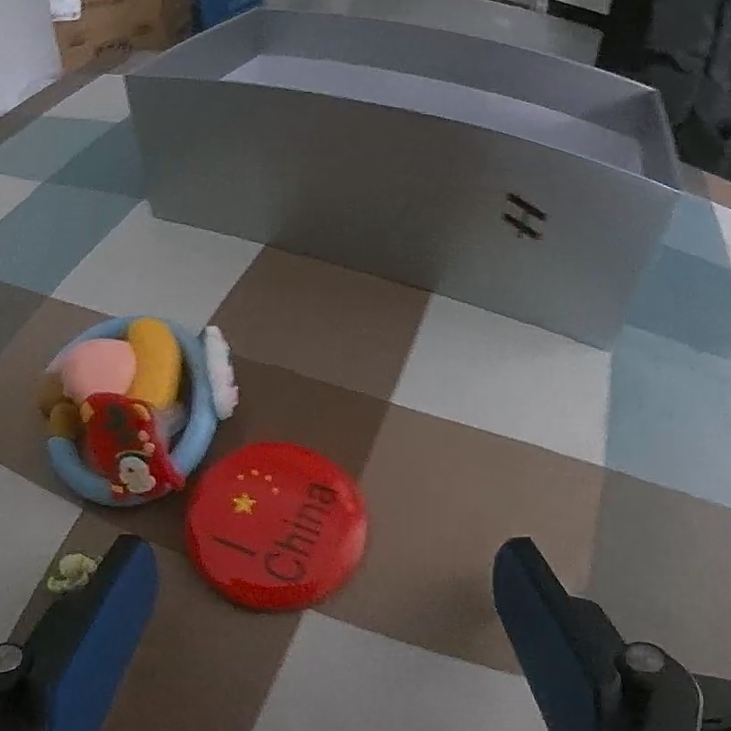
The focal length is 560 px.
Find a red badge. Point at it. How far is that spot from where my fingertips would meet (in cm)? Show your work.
Where the fingertips would meet: pixel (335, 549), depth ~ 12.9 cm
Red badge: pixel (277, 516), depth ~ 12.7 cm
Ahead = object depth - fingertip depth = 12.7 - 12.9 = -0.2 cm
Right of the fingertips ~ -1.4 cm
Down from the fingertips ~ -0.9 cm
Straight-line distance = sqrt(ahead**2 + right**2 + down**2) = sqrt((-0.2)**2 + (-1.4)**2 + (-0.9)**2) = 1.7 cm
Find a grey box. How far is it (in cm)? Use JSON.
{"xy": [377, 147], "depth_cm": 14.6}
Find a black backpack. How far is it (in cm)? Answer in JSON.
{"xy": [717, 21], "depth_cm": 26.6}
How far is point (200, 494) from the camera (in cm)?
12.9
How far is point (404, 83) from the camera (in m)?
0.215
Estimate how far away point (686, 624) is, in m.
0.113
